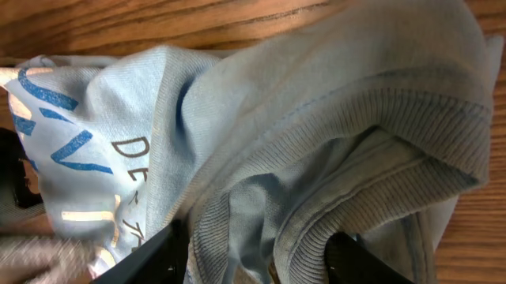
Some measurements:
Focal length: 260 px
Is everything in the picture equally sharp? No, the dark shapes along the left and bottom edges look blurrier than the fabric.
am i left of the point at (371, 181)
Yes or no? yes
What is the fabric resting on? A brown wooden surface
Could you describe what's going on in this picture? A crumpled, pale grey-blue piece of fabric, probably a garment, lies on a brown wooden surface. Part of a printed design with blue and yellowish shapes and some dark lettering shows on its left side. Dark, out-of-focus objects, likely parts of a gripper, reach in from the left and bottom edges.
